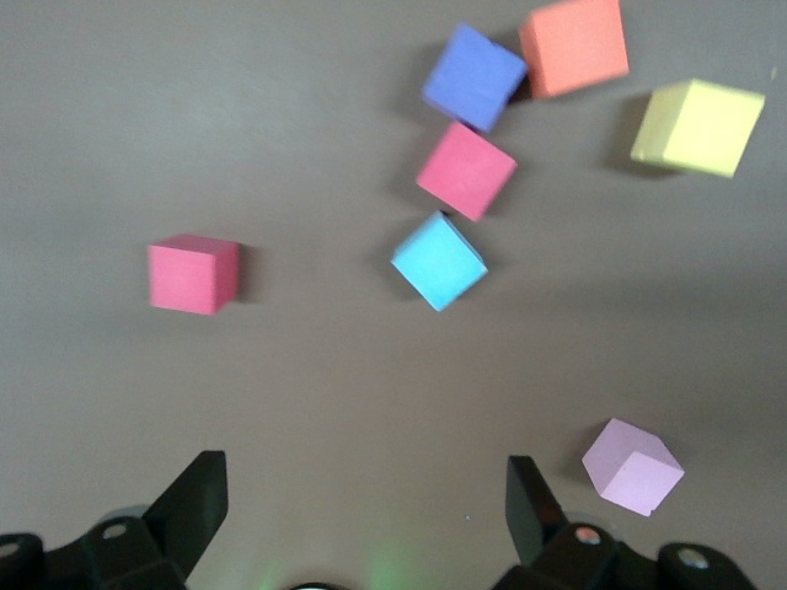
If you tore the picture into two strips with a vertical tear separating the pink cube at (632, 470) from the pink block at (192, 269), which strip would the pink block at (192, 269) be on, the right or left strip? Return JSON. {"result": "left"}
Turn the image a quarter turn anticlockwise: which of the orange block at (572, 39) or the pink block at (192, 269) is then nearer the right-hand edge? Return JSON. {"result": "the pink block"}
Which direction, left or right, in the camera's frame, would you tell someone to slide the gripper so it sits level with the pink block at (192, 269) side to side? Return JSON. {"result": "left"}
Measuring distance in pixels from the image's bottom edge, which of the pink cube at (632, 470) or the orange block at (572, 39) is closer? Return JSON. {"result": "the pink cube"}
